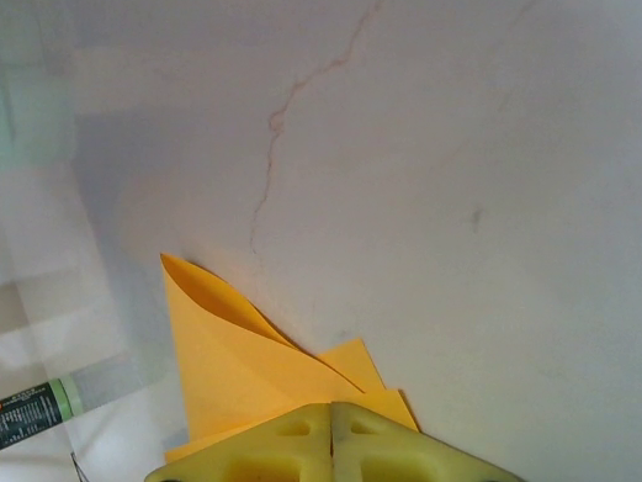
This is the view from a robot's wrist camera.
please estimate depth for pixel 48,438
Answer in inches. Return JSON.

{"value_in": 26.8}

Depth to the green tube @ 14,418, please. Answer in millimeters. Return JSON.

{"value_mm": 488}

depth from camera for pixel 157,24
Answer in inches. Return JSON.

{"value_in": 4.3}

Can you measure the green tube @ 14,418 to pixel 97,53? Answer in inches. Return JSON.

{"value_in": 19.1}

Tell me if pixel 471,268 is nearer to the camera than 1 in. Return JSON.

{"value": false}

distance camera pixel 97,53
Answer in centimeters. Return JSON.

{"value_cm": 14.7}

